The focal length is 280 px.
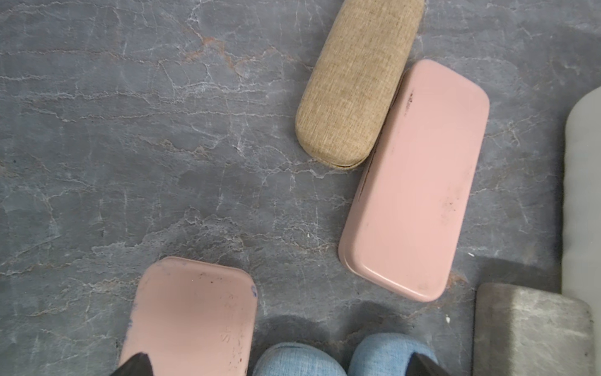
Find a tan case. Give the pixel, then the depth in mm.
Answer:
[359, 67], 204 mm

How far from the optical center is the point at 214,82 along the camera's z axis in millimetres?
211

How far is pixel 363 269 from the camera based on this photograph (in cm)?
18.0

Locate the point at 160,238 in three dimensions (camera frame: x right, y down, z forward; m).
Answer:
(-0.094, 0.032, 0.179)

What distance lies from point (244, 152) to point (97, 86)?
0.111m

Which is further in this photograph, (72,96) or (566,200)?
(566,200)

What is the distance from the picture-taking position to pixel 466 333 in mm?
217

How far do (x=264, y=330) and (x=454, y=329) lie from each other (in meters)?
0.146

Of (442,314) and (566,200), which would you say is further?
(566,200)

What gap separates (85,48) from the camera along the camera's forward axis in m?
0.194

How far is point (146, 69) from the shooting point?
20.1 centimetres

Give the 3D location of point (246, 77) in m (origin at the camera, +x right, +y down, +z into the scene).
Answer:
(-0.043, -0.080, 0.219)

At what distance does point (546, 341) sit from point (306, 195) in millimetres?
184

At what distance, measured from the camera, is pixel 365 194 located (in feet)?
0.639

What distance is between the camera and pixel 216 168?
0.651 ft

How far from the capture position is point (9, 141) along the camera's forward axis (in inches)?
6.68

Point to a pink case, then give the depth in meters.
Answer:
[417, 178], 0.200 meters

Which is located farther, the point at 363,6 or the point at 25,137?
the point at 363,6

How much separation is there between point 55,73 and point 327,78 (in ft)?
0.618
